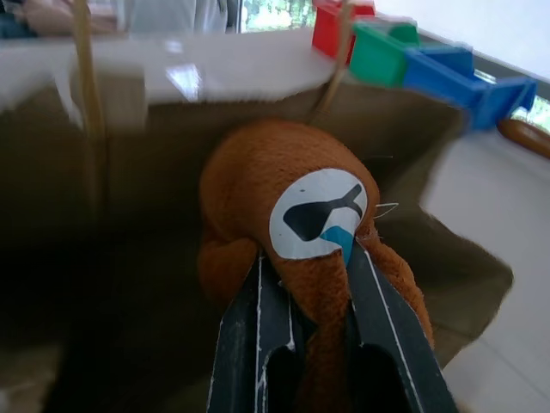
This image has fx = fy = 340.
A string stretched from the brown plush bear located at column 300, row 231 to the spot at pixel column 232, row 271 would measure 0.024 meters.
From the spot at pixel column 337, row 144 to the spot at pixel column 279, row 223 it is 0.033 meters.
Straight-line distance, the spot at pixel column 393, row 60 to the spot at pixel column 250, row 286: 0.560 meters.
